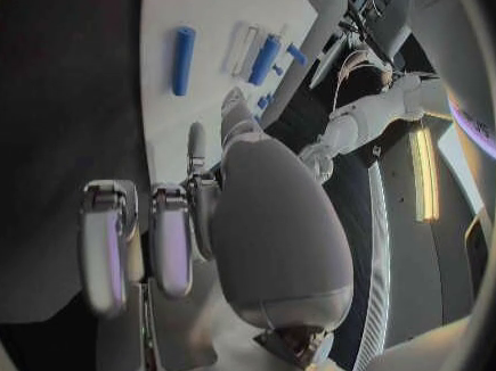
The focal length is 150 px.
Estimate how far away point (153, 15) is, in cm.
7.8
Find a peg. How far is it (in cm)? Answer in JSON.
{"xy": [184, 60], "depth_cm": 10.8}
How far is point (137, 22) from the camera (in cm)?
7.5
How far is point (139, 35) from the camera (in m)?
0.08
